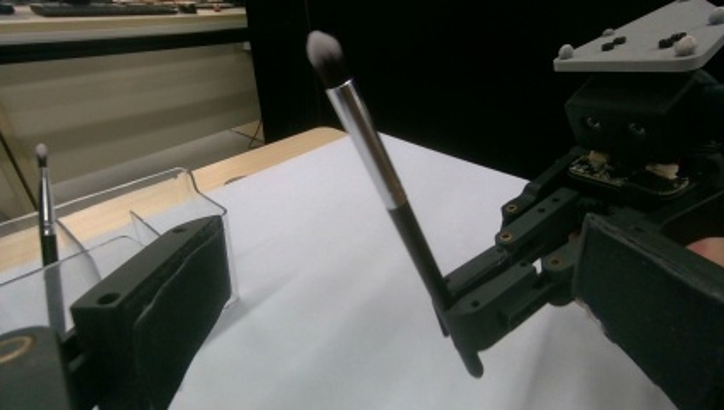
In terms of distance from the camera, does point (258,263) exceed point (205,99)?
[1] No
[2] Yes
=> [1]
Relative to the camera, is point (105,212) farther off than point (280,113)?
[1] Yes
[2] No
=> [2]
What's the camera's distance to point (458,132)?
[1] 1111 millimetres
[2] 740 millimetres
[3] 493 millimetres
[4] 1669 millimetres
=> [1]
